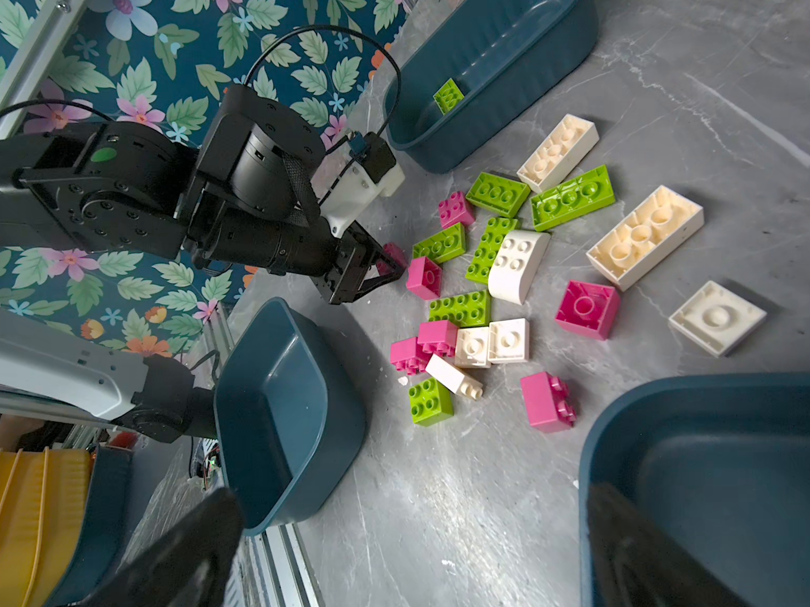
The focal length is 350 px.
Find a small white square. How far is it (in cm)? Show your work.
Pixel: (716, 319)
Edge pixels: (698, 344), (734, 293)
Span in pixels = sqrt((734 - 698)**2 + (344 - 293)**2) = 62 px
Actual span ~ 3.4 cm
Depth = focal length * actual span / span in pixels = 350 * 3.4 / 62 = 19.2 cm
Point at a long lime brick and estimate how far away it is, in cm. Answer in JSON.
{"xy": [583, 194], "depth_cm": 29.2}
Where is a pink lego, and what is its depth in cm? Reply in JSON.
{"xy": [590, 304], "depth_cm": 25.4}
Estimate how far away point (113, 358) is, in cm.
40.5
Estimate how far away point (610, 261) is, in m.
0.254
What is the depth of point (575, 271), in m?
0.286
